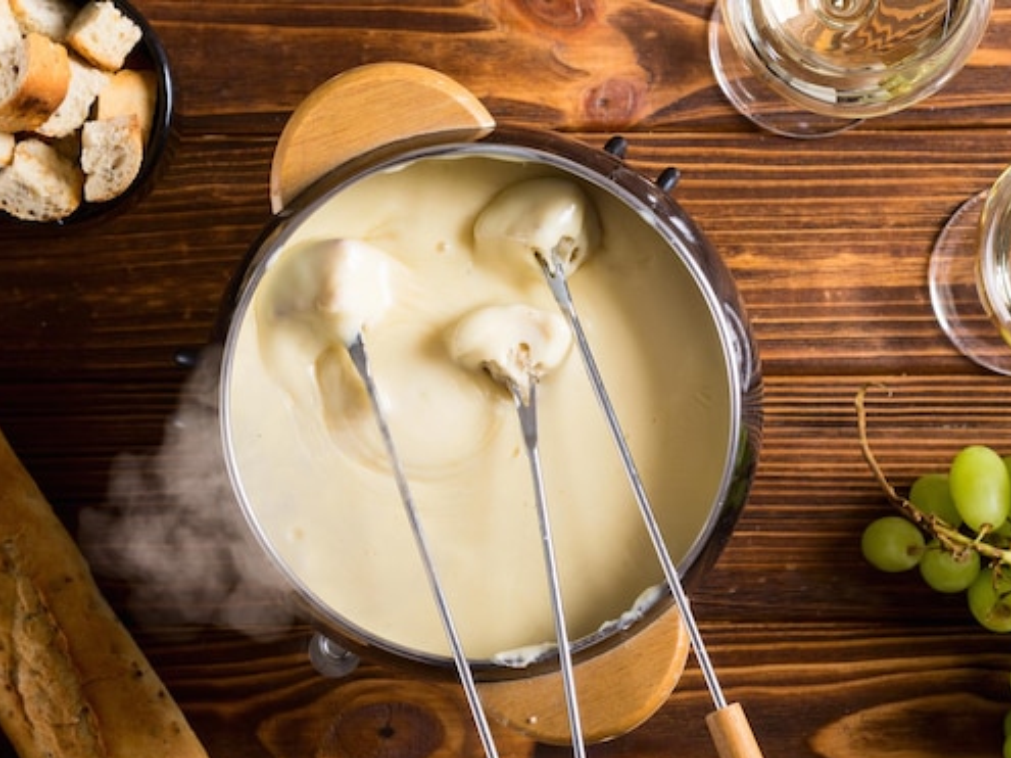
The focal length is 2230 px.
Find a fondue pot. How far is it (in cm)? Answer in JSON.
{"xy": [338, 462], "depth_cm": 77.5}
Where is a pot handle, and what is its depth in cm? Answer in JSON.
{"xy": [368, 121], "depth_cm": 79.3}
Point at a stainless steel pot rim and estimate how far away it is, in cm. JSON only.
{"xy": [597, 180], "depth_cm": 75.5}
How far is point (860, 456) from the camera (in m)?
0.905
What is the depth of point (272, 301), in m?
0.767
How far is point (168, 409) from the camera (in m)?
0.897
